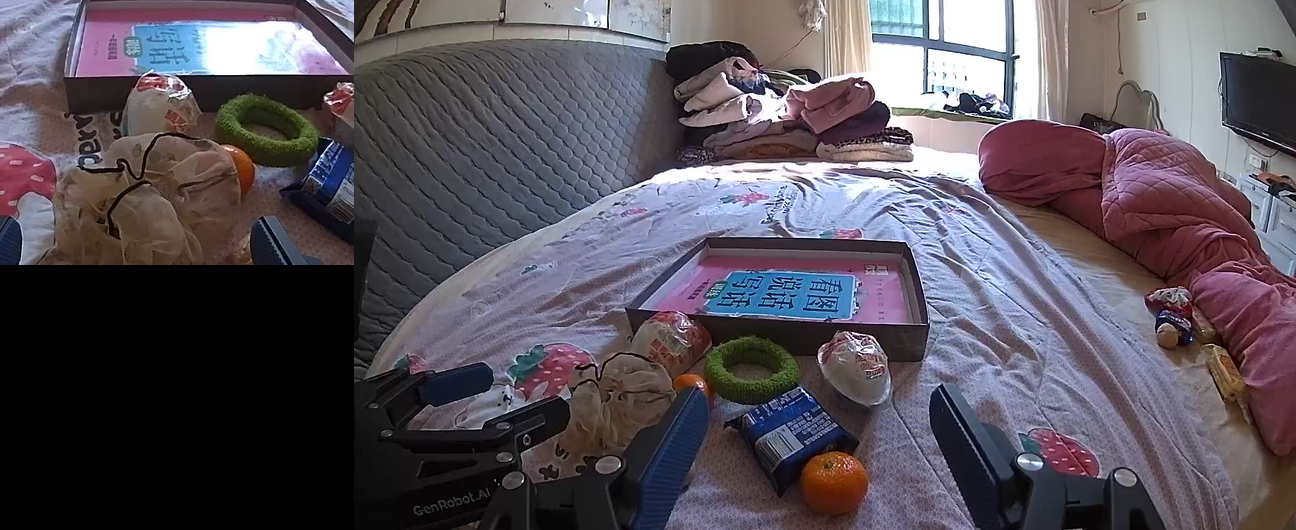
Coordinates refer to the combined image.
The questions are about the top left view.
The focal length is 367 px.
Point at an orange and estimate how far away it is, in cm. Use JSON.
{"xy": [243, 171], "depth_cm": 22.2}
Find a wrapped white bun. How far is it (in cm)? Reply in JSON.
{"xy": [160, 106], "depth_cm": 23.7}
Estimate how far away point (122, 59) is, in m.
0.37
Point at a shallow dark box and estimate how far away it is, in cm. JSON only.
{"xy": [223, 97], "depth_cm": 29.8}
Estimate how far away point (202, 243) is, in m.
0.19
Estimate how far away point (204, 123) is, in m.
0.29
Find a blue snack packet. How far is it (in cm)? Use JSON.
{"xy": [338, 186], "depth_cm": 21.3}
